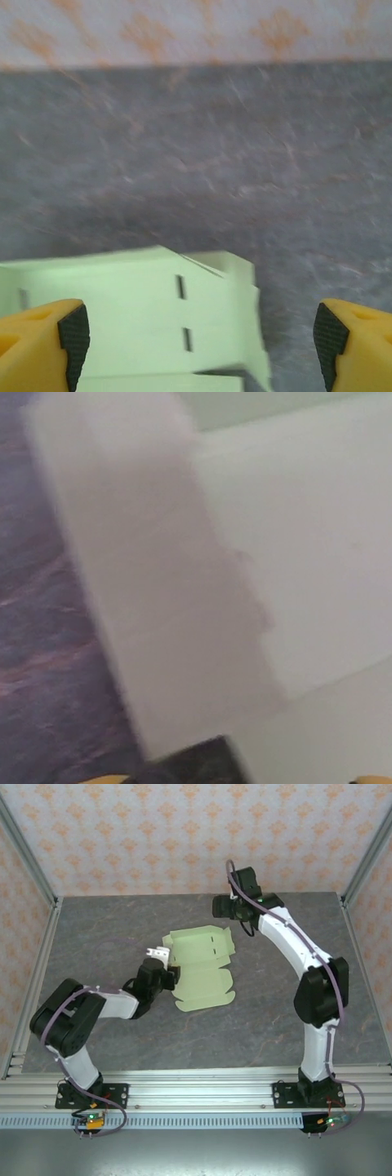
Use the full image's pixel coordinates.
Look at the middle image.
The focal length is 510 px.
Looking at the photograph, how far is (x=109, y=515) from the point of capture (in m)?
0.125

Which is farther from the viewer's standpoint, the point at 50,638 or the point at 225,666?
the point at 50,638

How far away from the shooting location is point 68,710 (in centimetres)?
16.0

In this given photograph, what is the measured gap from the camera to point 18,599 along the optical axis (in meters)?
0.185

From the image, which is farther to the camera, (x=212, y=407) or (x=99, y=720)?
(x=212, y=407)

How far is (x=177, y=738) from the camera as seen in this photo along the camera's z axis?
0.371 feet

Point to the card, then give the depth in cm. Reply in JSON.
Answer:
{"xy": [310, 772], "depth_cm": 14.9}

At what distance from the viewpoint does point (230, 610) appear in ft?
0.360

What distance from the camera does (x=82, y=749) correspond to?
6.02 inches

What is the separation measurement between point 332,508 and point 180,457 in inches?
3.96

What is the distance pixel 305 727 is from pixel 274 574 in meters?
0.059

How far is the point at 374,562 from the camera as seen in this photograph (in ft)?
0.640

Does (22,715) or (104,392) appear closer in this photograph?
(104,392)

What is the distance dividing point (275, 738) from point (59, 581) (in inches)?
3.74

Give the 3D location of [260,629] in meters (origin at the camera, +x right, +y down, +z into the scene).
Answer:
(0.014, 0.009, 0.107)

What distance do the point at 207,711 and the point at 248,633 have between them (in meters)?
0.019

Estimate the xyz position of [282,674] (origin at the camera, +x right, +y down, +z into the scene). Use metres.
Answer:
(0.029, 0.029, 0.169)

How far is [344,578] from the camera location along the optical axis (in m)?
0.192
